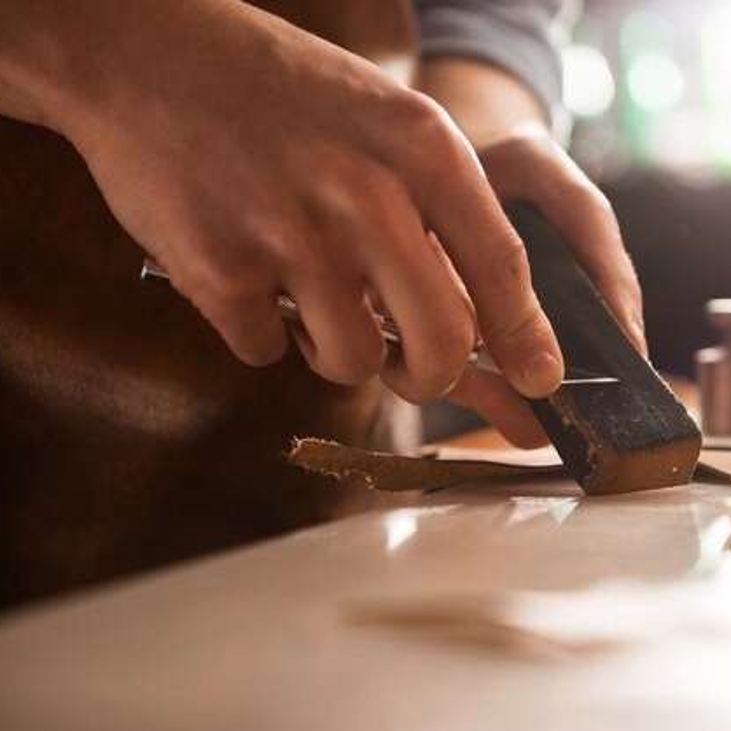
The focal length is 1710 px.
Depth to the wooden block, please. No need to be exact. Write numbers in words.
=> Five hundred two millimetres
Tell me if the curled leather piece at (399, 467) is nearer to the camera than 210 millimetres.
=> No
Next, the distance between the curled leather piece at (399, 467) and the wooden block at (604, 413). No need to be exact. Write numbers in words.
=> Sixty-three millimetres
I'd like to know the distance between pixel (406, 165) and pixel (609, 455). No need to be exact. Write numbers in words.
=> One hundred five millimetres
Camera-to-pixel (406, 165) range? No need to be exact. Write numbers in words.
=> Four hundred fifty-nine millimetres
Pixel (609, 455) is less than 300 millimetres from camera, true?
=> No
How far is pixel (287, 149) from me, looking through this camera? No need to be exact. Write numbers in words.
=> Four hundred forty-eight millimetres
